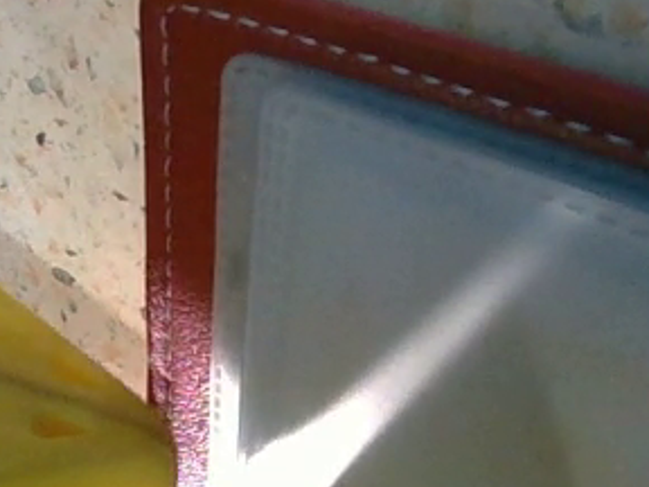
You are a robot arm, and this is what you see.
### the spot at pixel 273,443 vs the spot at pixel 546,154, which is further away
Tell me briefly.
The more distant is the spot at pixel 273,443.

### Estimate the distance from the camera to the spot at pixel 330,280. Tell me briefly.
It's roughly 75 millimeters from the lens.

### Please report the distance between the lens and the spot at pixel 424,253. Tell me briefly.
Looks like 68 millimeters.

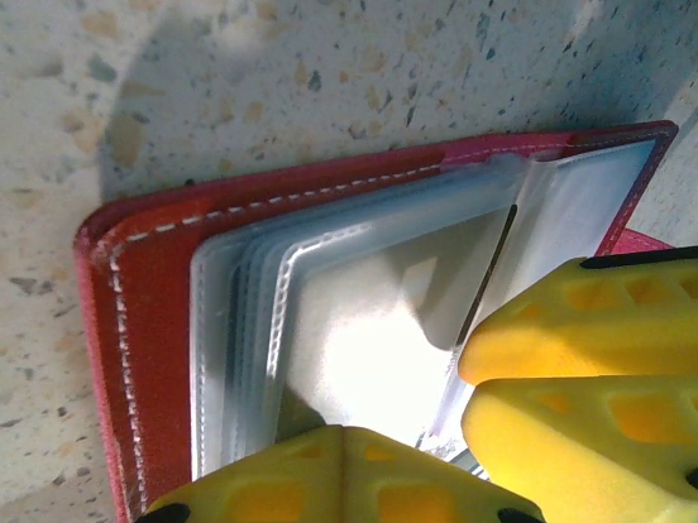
### the spot at pixel 679,168 vs the spot at pixel 587,166, which is further away
Tell me briefly.
The more distant is the spot at pixel 679,168.

### Estimate the distance from the camera to the spot at pixel 546,404. Tell me briefly.
It's roughly 88 millimeters from the lens.

### Please report the distance between the lens and the spot at pixel 535,206. Tell me briefly.
Looks like 107 millimeters.

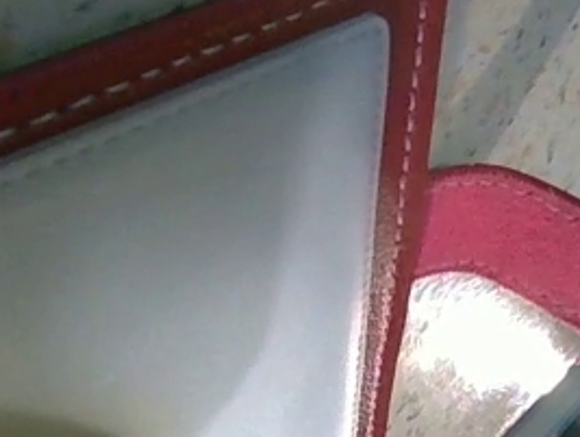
### the spot at pixel 68,190 vs the spot at pixel 565,111, which is further away
Tell me briefly.
The more distant is the spot at pixel 565,111.

### Estimate the distance from the camera to the spot at pixel 218,103. Tell me briefly.
It's roughly 74 millimeters from the lens.

### Please report the distance between the lens and the spot at pixel 309,327. Tell me briefly.
Looks like 105 millimeters.

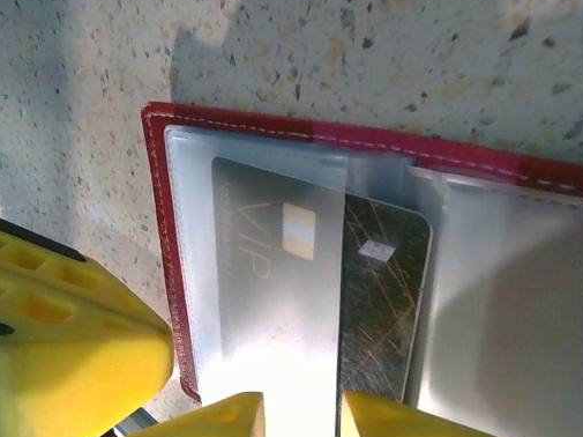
### the spot at pixel 188,152 vs the spot at pixel 537,393, which is further away
Tell me briefly.
The more distant is the spot at pixel 188,152.

### Estimate the distance from the camera to the spot at pixel 427,253. Tell me briefly.
It's roughly 79 millimeters from the lens.

### Please report the distance between the lens and the spot at pixel 222,86. Tell me briefly.
Looks like 113 millimeters.

